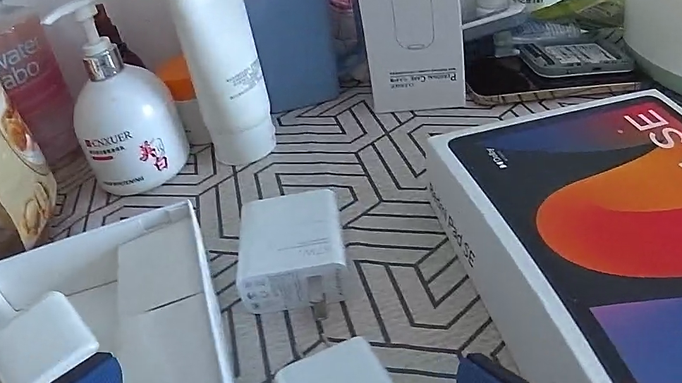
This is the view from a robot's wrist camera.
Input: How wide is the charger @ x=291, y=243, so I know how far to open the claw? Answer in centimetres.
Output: About 5.3 centimetres
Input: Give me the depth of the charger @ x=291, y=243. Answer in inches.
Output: About 10.3 inches
